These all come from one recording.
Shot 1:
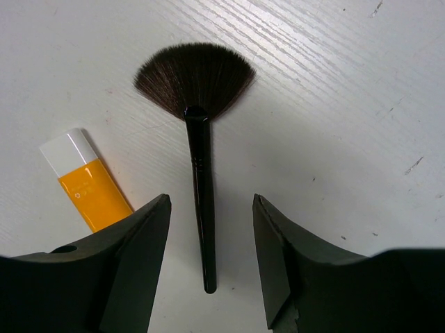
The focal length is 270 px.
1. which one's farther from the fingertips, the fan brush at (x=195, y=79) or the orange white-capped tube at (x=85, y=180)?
the orange white-capped tube
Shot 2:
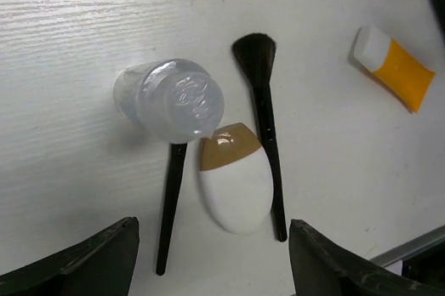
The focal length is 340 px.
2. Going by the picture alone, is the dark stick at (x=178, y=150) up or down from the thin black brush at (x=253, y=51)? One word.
down
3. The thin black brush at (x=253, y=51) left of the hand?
no
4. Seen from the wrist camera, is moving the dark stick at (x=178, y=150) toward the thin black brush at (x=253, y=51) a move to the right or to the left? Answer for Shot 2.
right
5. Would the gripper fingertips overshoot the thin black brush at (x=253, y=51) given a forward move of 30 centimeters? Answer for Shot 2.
yes
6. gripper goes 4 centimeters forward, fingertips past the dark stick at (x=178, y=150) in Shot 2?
no
